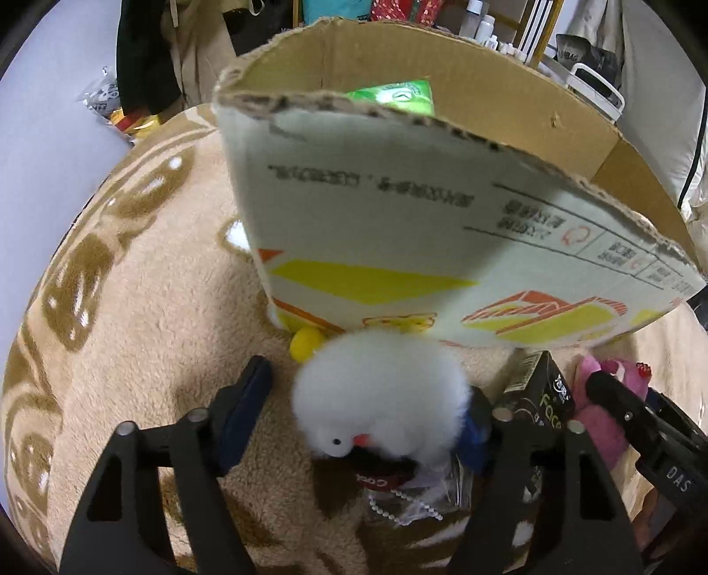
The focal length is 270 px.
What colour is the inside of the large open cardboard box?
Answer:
Brown
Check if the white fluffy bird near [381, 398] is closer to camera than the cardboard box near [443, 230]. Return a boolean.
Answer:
False
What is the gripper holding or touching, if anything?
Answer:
It doesn't appear to be holding anything; its open jaws are on either side of a fluffy white toy.
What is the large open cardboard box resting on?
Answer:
The box is resting on a soft, patterned tan blanket.
